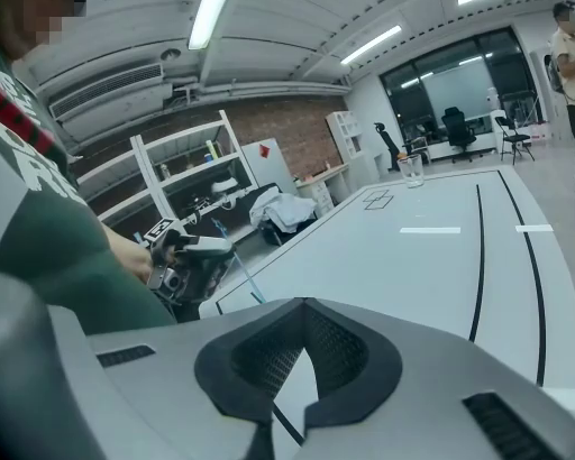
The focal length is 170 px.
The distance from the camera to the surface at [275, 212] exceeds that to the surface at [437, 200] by 1.32 m.
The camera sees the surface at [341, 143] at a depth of 3.52 m.
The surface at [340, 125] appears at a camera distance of 3.35 m.
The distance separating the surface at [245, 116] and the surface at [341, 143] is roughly 2.23 m.
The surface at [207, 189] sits 2.25 m from the camera.
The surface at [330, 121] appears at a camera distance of 3.41 m.
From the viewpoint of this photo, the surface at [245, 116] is 2.55 m away.
